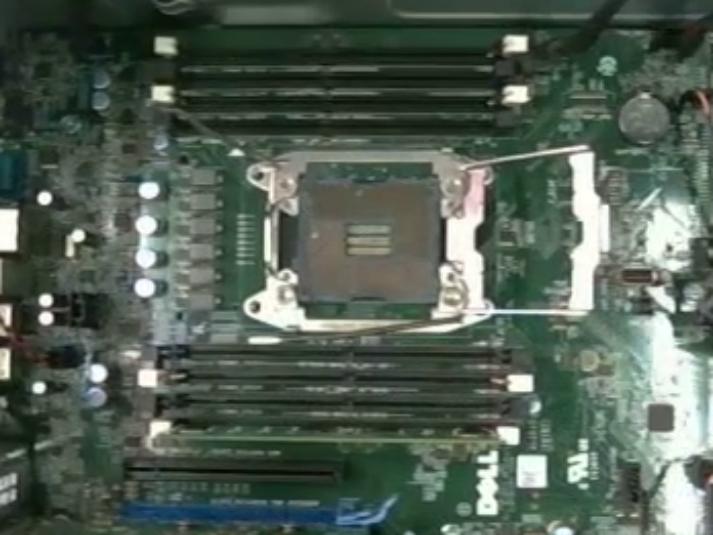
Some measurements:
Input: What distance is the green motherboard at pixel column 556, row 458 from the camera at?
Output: 0.326 metres
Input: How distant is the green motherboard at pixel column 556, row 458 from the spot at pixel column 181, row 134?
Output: 0.205 metres
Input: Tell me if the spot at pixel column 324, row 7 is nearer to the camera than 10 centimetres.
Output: No
